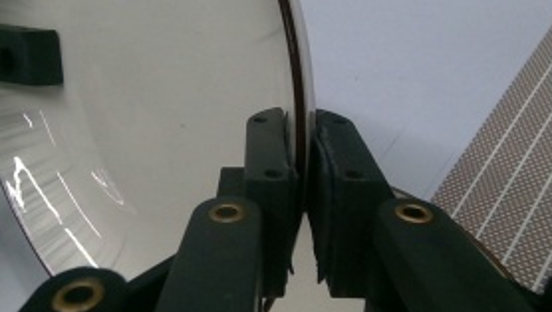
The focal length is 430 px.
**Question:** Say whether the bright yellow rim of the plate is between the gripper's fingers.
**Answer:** The plate's rim is between the fingers, but it is dark brown rather than bright yellow.

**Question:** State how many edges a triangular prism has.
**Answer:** Nine edges

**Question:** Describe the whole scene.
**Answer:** A dark gripper with brass-coloured rings at its joints has its two fingers on either side of the edge of a glossy, pale plate with a dark rim. A plain, pale surface lies beyond the plate, with a brown woven-looking item with light stripes on it. A small dark block-like thing shows over the plate on the other side.

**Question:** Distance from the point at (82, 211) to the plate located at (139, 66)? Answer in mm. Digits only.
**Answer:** 72

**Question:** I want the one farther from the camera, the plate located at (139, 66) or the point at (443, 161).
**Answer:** point at (443, 161)

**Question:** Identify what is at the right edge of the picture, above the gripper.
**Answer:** A brown woven-looking item with pale stripes

